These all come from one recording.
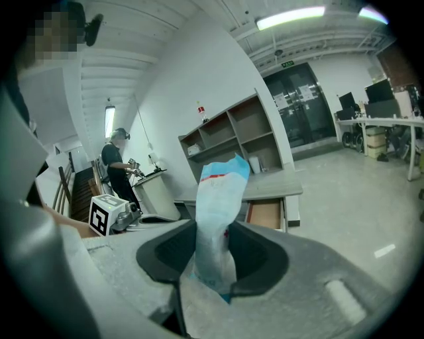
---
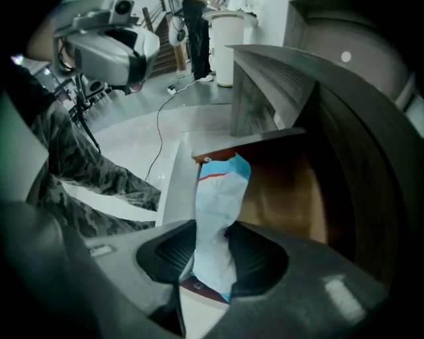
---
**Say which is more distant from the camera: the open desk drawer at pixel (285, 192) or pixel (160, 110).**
pixel (160, 110)

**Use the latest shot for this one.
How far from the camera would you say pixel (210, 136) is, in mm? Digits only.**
954

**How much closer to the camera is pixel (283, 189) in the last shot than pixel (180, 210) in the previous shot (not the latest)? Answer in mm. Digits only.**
1558

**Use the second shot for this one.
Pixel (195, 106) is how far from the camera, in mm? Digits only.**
734

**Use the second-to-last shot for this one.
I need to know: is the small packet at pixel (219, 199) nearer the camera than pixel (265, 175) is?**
Yes.

